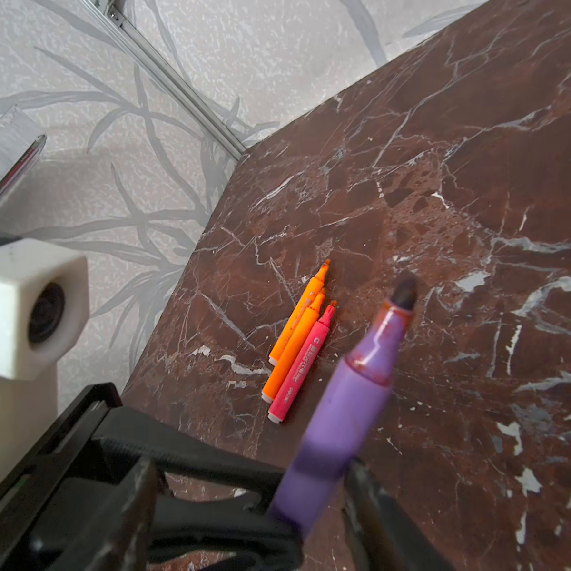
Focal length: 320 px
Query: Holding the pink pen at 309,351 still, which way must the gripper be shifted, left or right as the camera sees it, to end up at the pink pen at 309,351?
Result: right
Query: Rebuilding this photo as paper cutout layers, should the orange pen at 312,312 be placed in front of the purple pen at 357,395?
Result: no
